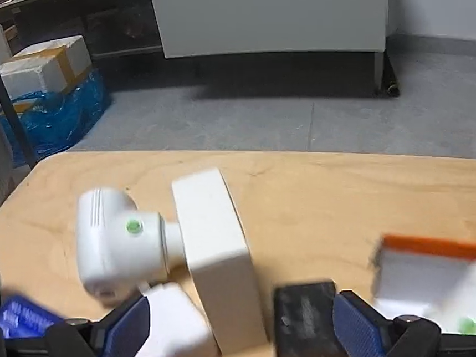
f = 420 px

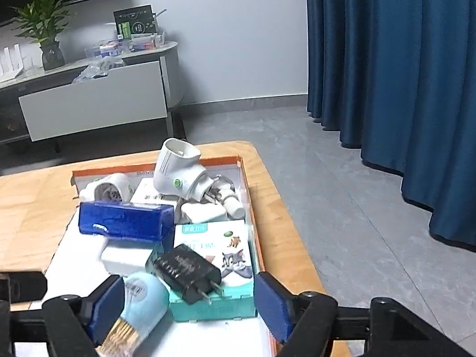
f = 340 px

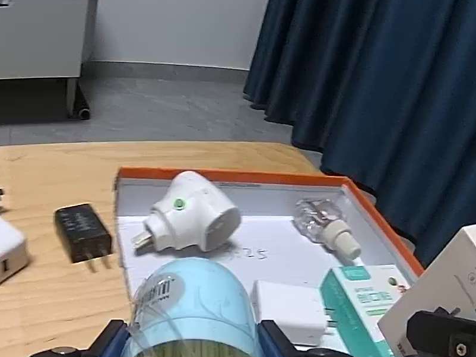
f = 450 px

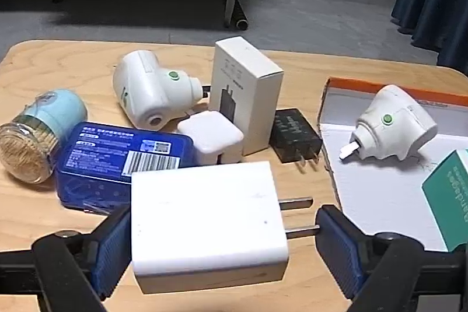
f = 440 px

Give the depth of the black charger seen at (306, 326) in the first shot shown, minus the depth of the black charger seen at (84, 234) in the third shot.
-13.6 centimetres
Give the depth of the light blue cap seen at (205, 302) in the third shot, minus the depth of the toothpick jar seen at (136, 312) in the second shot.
-10.0 centimetres
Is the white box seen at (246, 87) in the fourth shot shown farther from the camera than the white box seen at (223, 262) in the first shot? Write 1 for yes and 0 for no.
1
